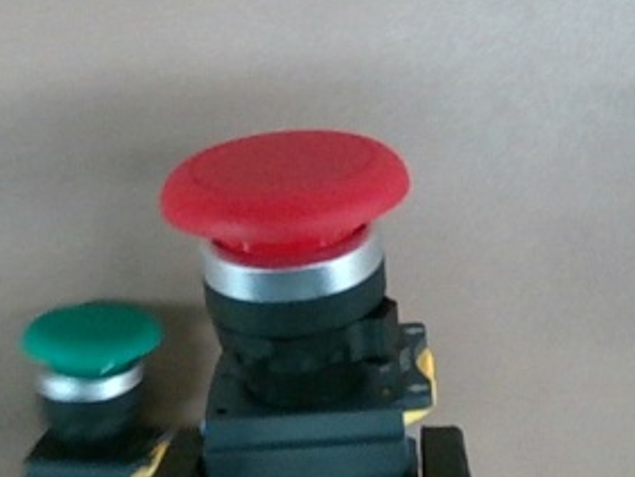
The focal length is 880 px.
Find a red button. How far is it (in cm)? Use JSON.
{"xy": [281, 197], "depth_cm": 13.3}
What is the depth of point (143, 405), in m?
0.276
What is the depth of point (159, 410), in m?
0.277
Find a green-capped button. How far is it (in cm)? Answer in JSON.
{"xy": [93, 337], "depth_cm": 25.0}
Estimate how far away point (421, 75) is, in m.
0.267
